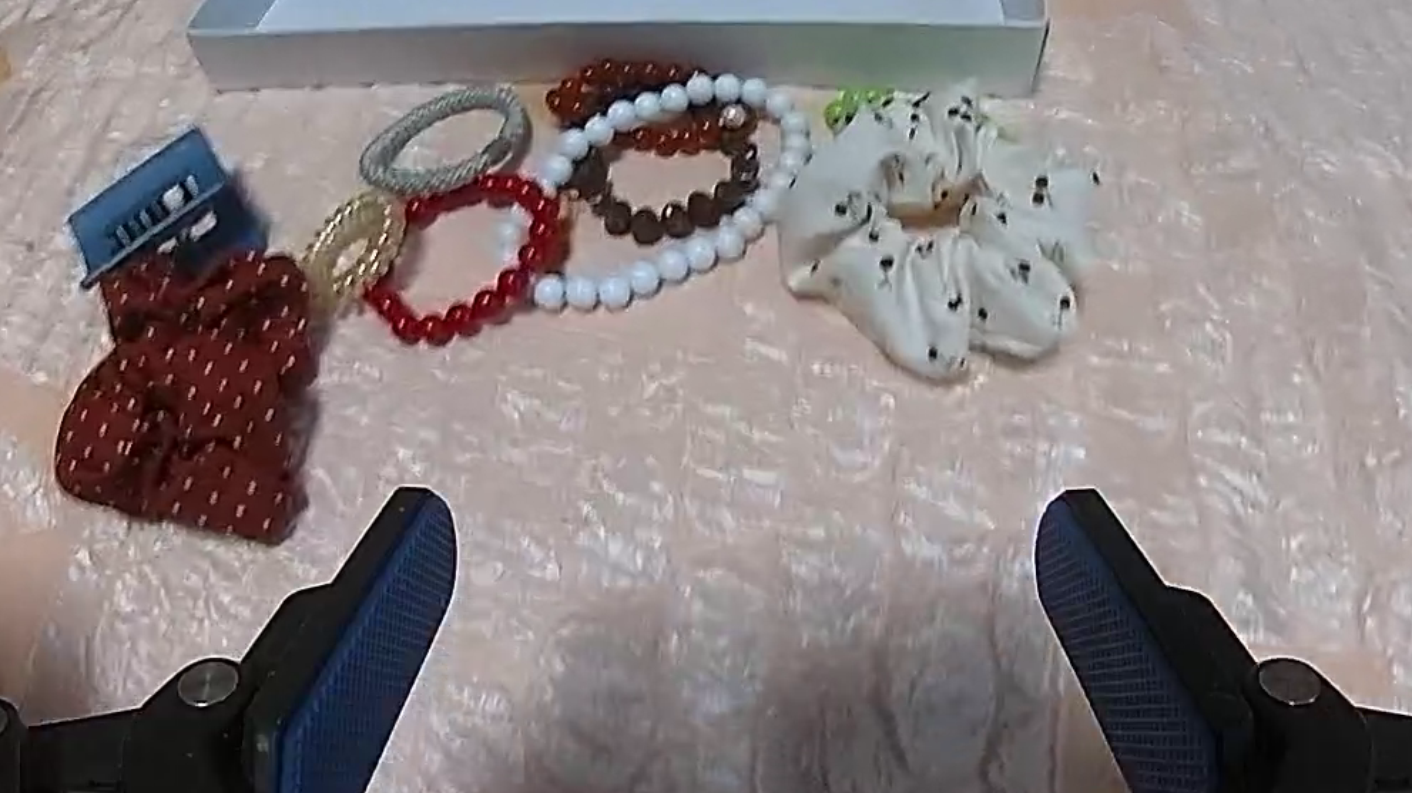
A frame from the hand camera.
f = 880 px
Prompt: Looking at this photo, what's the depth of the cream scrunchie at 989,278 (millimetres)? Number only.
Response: 221

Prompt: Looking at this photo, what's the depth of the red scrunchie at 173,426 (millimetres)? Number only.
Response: 204

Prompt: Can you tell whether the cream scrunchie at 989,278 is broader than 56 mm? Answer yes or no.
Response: yes

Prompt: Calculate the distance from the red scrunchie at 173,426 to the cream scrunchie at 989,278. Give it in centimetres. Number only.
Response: 22

